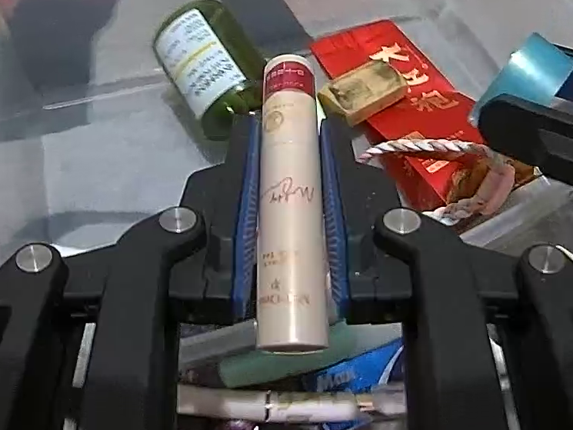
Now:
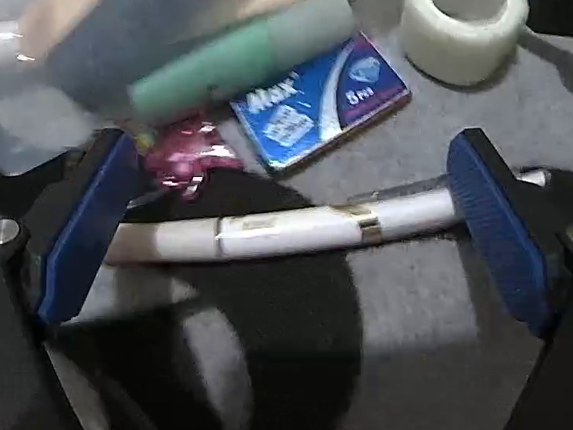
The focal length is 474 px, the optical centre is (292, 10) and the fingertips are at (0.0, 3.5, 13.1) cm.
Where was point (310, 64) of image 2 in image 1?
[368, 356]
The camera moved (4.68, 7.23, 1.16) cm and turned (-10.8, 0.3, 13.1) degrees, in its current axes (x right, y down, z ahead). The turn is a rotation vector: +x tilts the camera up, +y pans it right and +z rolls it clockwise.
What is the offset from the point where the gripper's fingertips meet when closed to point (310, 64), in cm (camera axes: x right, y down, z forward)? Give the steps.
In image 1: (368, 356)
Lens distortion: too large to triangulate
Depth by eye ≈ 14.7 cm
Right of the camera = (x − centre x) × depth / focal length = (310 − 292) × 14.7 / 474 = 0.6 cm
Down from the camera = (y − centre y) × depth / focal length = (64 − 10) × 14.7 / 474 = 1.7 cm
Offset = (right, down, depth) − fingertips = (0.6, 1.7, 14.7) − (0.0, 3.5, 13.1) = (0.6, -1.8, 1.6) cm
If I closed now, would that point be between the fingertips? no
